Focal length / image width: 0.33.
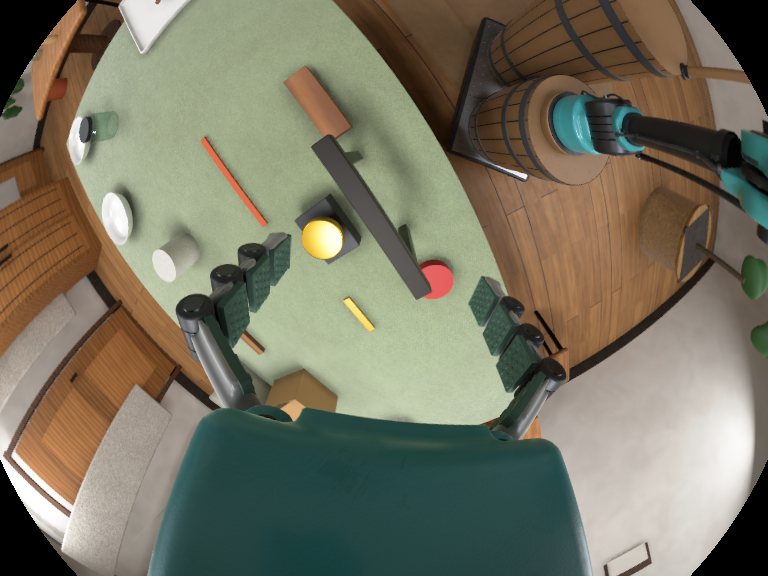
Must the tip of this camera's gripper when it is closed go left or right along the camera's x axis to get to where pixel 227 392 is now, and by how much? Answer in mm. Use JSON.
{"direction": "left", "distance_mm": 45}

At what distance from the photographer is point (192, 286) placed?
679mm

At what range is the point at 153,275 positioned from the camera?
65.7 cm

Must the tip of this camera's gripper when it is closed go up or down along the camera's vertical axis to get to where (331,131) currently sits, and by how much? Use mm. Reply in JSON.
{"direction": "up", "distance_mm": 309}

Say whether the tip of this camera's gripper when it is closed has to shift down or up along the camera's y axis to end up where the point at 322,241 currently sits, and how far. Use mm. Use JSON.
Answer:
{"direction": "up", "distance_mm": 84}

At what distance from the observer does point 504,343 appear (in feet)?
0.381

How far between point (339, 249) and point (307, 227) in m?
0.080

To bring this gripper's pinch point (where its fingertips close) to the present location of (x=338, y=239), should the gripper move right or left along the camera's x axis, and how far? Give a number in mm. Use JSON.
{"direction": "left", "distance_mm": 92}

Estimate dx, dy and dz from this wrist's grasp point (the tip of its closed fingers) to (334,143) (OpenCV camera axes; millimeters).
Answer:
(-64, -174, 134)

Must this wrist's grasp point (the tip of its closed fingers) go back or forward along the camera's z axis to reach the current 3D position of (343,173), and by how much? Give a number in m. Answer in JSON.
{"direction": "forward", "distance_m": 0.155}

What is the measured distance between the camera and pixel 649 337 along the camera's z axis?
1668 millimetres

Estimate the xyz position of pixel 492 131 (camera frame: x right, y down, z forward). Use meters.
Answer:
(0.392, -0.566, 0.738)

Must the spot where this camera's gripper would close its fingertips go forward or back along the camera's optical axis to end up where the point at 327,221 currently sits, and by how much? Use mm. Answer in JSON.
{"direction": "forward", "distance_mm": 327}

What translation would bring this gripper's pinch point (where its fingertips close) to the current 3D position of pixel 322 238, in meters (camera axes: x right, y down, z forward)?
(-0.125, -0.090, 0.346)

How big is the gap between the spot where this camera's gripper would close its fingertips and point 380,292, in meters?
0.531

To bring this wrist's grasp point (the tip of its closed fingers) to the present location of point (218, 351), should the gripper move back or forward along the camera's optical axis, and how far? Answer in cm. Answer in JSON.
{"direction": "back", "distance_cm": 8.8}

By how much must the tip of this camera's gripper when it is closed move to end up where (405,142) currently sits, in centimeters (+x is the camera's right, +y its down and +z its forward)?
(4.5, -30.1, 33.1)

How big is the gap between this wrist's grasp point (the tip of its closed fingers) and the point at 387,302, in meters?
0.549

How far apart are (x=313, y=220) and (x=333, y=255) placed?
0.276ft

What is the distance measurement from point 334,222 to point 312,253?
82 millimetres
